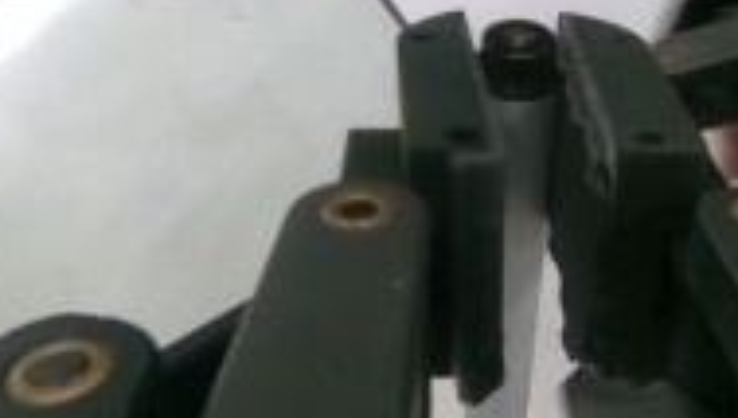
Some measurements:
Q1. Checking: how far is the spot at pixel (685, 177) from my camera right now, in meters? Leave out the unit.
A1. 0.083

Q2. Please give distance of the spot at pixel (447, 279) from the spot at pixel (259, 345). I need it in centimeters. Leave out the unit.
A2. 2.8

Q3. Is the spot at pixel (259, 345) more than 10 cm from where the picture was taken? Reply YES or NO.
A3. NO

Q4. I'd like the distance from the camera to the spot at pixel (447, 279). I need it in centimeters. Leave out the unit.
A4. 8.7

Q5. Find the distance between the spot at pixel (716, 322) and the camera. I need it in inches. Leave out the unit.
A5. 2.8

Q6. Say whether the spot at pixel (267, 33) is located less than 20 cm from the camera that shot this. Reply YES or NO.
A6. NO

